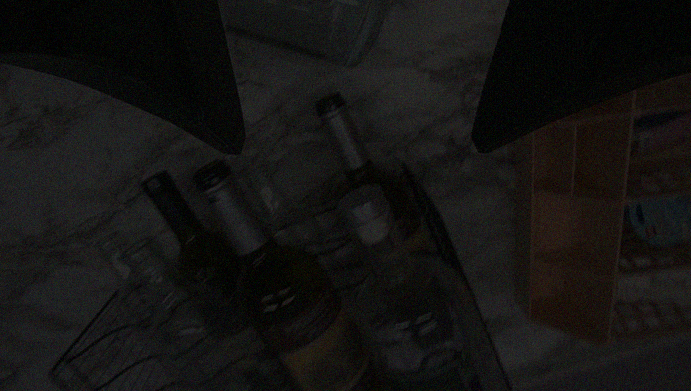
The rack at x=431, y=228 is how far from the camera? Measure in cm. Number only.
37.1
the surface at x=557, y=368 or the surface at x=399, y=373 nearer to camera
surface at x=399, y=373
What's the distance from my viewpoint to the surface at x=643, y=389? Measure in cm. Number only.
49.9
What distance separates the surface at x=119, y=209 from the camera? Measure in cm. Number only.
45.2
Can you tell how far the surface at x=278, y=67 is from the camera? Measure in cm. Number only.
40.1
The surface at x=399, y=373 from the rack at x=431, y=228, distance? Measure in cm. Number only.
13.1
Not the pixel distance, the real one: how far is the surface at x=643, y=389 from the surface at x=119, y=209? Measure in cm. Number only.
66.9
